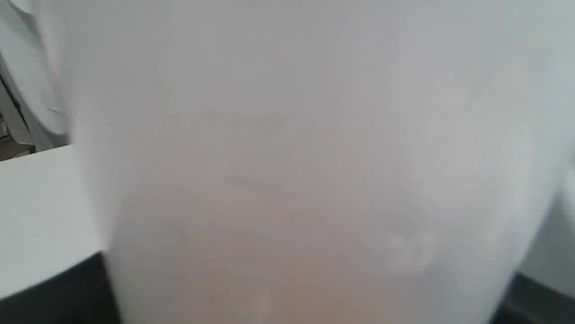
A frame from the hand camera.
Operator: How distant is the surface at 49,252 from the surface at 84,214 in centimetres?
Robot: 10.1cm
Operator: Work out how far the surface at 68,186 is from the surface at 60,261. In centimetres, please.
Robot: 22.2cm
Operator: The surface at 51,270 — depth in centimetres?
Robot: 47.7cm
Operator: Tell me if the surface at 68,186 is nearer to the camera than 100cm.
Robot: Yes
